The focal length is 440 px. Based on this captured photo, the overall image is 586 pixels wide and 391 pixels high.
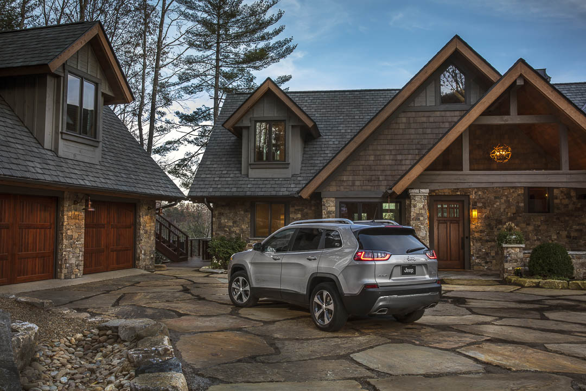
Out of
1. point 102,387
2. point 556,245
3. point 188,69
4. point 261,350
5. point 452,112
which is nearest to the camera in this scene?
point 102,387

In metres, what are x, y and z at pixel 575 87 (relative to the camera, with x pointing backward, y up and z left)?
(-18.00, 4.39, -11.53)

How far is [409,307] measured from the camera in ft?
20.7

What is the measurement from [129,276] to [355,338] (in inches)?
382

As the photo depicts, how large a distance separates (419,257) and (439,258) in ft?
31.8

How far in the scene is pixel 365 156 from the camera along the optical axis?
14.8 m

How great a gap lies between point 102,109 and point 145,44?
10572 mm

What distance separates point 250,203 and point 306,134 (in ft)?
12.0

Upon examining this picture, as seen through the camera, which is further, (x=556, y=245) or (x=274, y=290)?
(x=556, y=245)

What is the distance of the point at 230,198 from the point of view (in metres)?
16.5

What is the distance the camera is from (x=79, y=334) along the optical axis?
19.2ft

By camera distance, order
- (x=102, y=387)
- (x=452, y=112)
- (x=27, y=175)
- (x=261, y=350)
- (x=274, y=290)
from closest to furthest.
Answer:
(x=102, y=387), (x=261, y=350), (x=274, y=290), (x=27, y=175), (x=452, y=112)

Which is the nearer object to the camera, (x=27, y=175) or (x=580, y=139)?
(x=27, y=175)

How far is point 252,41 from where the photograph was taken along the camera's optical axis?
2656 cm

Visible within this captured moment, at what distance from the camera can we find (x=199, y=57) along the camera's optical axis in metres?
26.3

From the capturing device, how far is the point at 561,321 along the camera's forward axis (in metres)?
7.45

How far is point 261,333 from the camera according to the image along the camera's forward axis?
6.41 meters

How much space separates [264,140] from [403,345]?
39.7 ft

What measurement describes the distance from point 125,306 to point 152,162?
919 cm

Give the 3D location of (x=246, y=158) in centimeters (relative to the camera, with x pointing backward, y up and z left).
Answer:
(-1703, 141, 179)

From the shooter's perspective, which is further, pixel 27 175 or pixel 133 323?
pixel 27 175

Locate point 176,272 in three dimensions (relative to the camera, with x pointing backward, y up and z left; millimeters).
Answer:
(-15523, -2698, 4110)

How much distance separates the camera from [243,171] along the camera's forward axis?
1697cm
